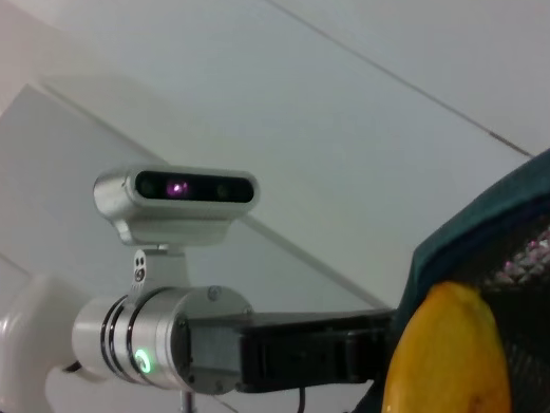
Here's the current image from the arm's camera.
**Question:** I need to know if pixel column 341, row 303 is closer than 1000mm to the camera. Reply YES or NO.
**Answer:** NO.

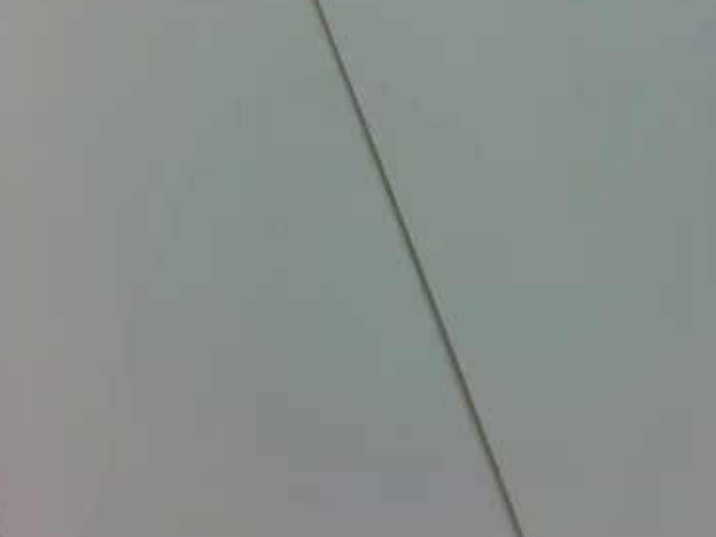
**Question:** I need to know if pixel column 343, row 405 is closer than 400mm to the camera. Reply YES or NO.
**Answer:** NO.

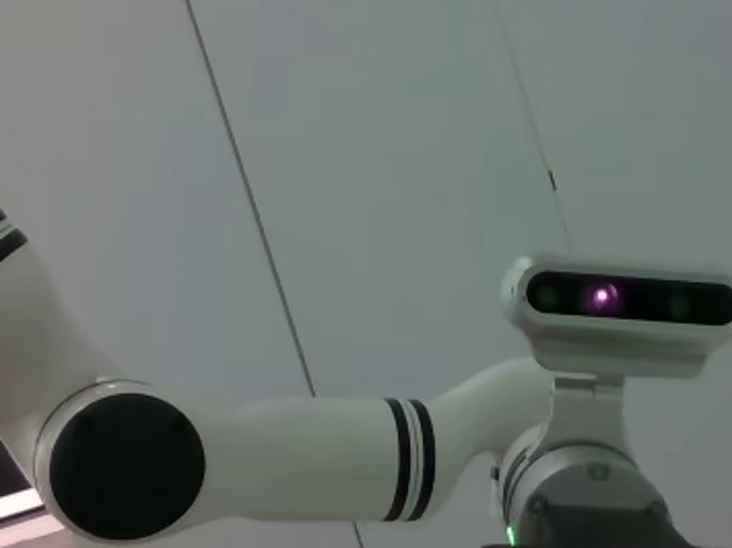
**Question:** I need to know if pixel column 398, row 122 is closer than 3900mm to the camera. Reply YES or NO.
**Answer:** YES.

